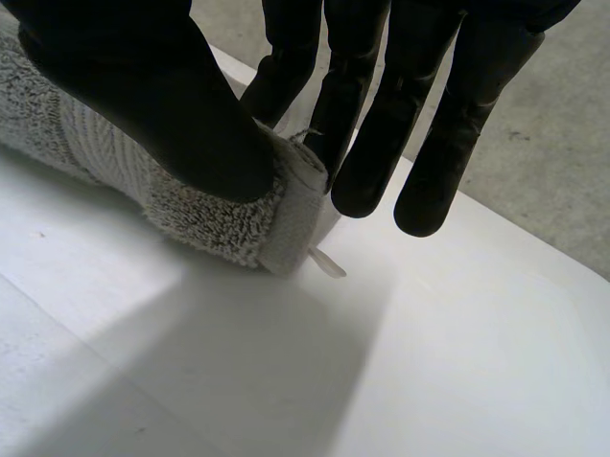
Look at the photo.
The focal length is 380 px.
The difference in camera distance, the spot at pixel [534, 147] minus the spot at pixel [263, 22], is -0.086m.
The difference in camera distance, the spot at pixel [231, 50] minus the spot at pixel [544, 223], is 0.093m.
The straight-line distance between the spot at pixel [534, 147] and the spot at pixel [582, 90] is 0.085m.
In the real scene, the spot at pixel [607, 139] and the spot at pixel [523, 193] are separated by 0.117m, point to point.
